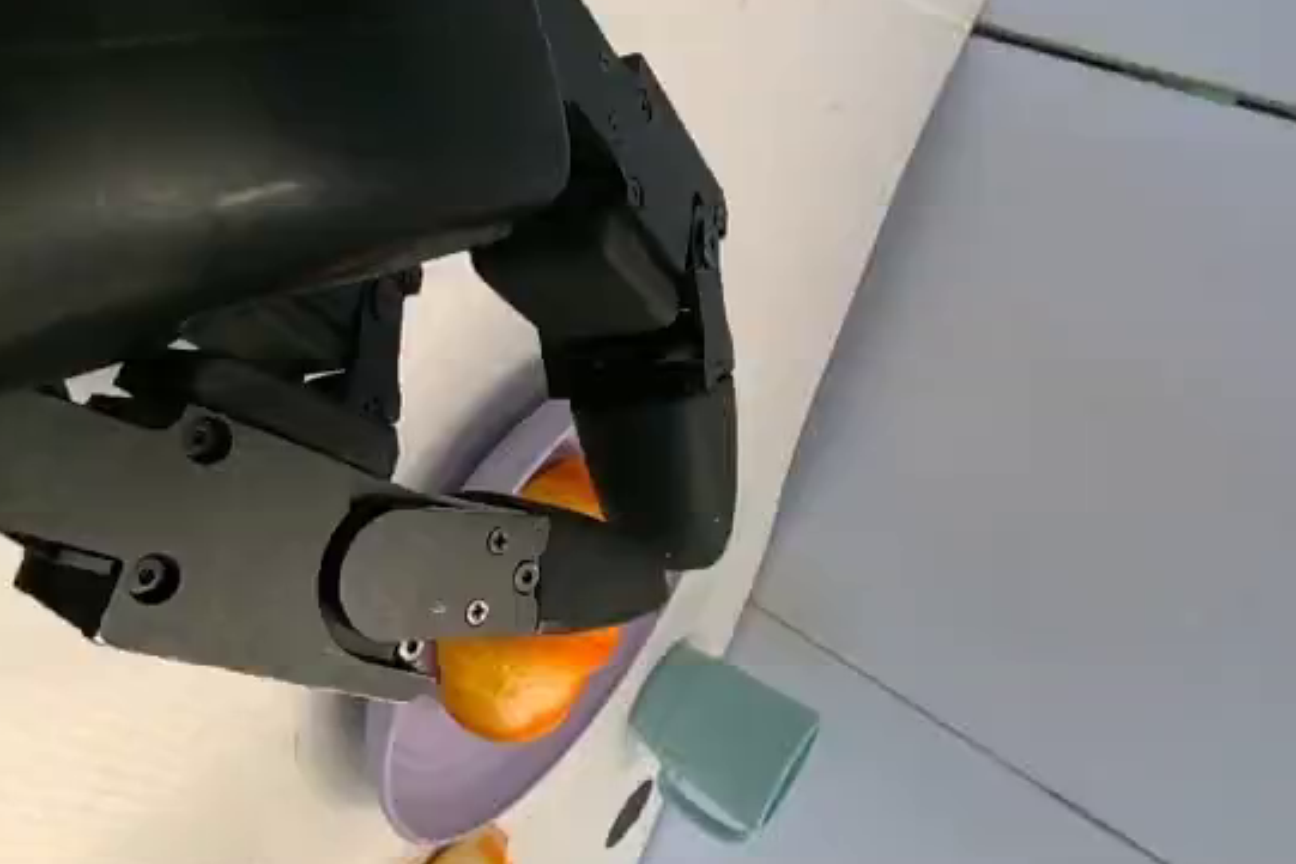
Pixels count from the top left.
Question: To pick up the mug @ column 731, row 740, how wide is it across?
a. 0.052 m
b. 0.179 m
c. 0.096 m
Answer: c.

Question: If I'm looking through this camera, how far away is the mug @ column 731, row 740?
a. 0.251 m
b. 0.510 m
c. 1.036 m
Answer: b.

